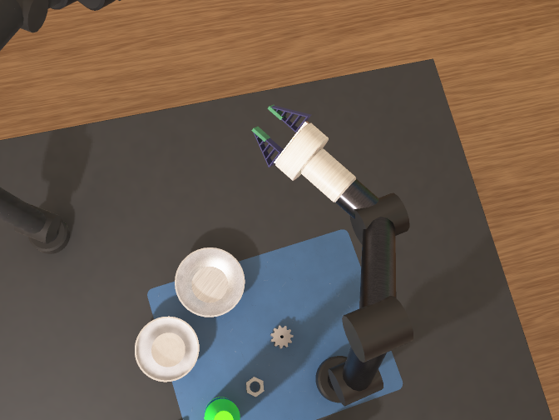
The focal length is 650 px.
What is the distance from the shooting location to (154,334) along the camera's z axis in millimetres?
1225

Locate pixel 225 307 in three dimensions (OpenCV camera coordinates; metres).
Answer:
(-0.103, 0.187, 1.241)

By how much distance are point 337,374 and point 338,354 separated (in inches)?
7.61

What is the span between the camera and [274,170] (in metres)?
1.35

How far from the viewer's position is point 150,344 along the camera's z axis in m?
1.22

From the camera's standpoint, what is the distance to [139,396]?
1.21 m

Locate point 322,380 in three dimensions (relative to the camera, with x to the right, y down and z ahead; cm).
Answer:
(8.0, 32.0, 121.4)

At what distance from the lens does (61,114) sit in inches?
82.60

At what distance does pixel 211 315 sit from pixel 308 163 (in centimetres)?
38.0

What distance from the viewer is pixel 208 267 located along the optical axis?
1275mm

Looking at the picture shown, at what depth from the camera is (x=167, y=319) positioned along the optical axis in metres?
1.21

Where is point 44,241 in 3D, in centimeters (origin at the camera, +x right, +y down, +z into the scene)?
(-41.9, 5.6, 114.4)

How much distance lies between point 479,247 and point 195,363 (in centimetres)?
63.0

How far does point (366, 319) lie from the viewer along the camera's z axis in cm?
83.6

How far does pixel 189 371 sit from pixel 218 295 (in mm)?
159

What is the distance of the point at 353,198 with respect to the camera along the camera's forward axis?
1010mm

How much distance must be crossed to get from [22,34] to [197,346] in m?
1.46
